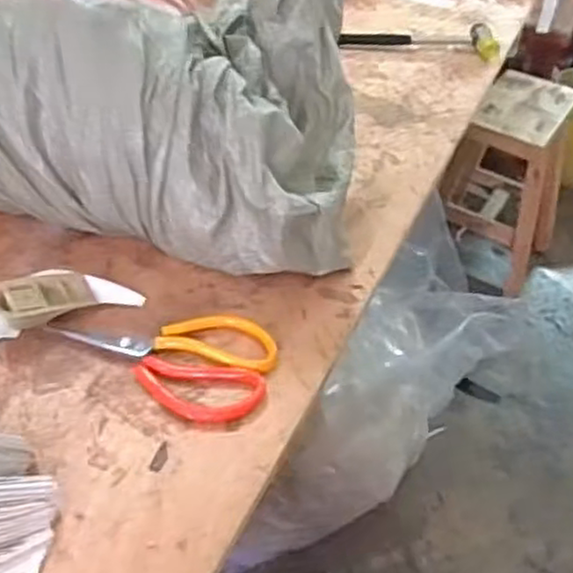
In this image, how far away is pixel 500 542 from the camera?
124.5cm

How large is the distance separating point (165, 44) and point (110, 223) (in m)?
0.17

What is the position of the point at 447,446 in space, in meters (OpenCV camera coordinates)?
(0.322, 0.317, 1.389)

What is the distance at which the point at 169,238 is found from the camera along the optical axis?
0.65 meters

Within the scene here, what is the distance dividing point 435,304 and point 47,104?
2.485 feet

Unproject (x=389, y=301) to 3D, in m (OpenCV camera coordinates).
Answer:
(0.174, 0.024, 1.165)

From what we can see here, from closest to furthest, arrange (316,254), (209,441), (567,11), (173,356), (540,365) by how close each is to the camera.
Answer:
(209,441) < (173,356) < (316,254) < (540,365) < (567,11)

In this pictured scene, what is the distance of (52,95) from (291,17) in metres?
0.26

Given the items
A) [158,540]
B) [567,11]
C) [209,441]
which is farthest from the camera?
[567,11]

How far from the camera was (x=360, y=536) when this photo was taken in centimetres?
125.8

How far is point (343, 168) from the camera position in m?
0.71

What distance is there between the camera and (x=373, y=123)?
0.93m

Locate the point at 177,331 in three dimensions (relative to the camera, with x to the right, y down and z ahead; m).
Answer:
(-0.092, 0.038, 0.609)

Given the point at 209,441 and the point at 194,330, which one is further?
the point at 194,330

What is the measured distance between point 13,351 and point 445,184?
4.208ft

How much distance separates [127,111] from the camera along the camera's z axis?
0.60 m

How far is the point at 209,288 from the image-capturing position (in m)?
0.67

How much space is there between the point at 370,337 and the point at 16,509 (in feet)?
2.33

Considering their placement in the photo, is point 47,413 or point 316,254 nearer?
point 47,413

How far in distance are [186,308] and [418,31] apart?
0.76m

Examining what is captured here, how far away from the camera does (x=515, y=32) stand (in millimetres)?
1223

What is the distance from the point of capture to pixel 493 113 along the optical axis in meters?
1.51

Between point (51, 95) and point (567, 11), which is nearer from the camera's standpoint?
point (51, 95)
